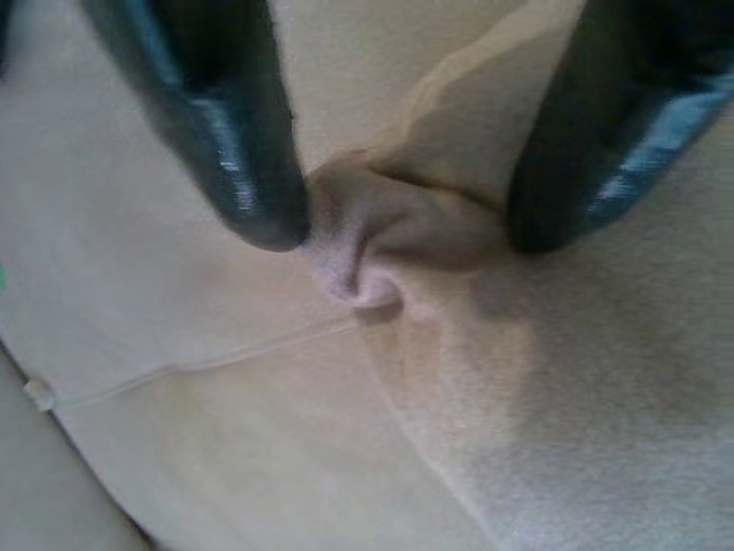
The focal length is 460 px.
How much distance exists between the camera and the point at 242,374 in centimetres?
29.4

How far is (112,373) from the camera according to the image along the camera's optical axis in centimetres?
38.9

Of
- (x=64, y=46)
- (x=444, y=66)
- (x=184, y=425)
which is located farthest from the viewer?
(x=184, y=425)

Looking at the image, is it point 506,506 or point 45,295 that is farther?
point 45,295

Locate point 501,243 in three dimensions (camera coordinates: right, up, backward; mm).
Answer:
(27, 8, -96)

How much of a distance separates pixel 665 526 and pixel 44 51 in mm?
338

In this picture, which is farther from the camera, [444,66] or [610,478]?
[444,66]

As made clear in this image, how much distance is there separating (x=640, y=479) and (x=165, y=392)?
0.349 metres

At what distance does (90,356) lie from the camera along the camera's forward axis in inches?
15.60

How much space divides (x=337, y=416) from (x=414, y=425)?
173 mm

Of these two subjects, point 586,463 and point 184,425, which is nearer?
point 586,463

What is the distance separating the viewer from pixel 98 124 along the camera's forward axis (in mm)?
258

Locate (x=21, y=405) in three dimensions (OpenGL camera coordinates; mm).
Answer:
(-399, -144, -521)

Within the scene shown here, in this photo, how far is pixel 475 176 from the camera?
98 millimetres

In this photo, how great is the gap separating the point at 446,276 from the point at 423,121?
0.118 feet

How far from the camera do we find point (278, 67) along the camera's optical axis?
0.203 ft

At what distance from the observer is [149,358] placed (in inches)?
13.59

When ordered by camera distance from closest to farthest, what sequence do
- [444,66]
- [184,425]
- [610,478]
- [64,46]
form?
[610,478], [444,66], [64,46], [184,425]

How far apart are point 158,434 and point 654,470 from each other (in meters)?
0.405

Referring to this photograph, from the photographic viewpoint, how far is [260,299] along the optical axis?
9.93 inches

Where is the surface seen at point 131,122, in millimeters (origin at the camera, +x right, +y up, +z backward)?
(-127, 84, -243)

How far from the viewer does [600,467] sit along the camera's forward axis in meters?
0.082

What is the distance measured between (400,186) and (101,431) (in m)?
0.492
